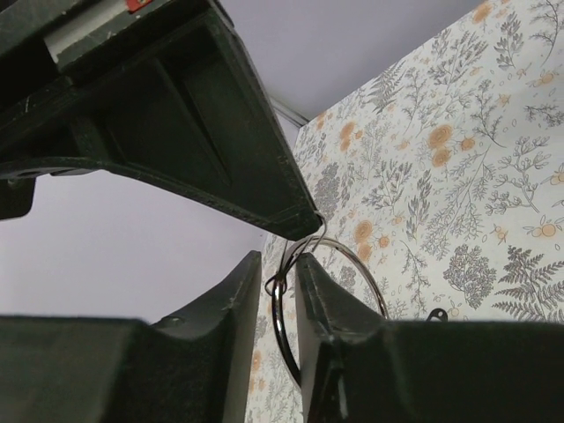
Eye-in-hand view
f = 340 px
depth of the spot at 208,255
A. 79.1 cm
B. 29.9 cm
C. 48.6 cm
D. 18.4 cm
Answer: A. 79.1 cm
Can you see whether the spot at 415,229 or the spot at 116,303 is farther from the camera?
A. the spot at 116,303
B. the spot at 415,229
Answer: A. the spot at 116,303
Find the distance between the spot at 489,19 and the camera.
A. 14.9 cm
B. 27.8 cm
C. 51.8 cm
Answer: C. 51.8 cm
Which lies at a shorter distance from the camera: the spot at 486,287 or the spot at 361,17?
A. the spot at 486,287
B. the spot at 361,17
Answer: A. the spot at 486,287
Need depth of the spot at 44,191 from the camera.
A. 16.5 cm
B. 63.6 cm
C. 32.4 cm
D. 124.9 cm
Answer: B. 63.6 cm
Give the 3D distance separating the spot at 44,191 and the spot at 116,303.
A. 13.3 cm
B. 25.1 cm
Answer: B. 25.1 cm
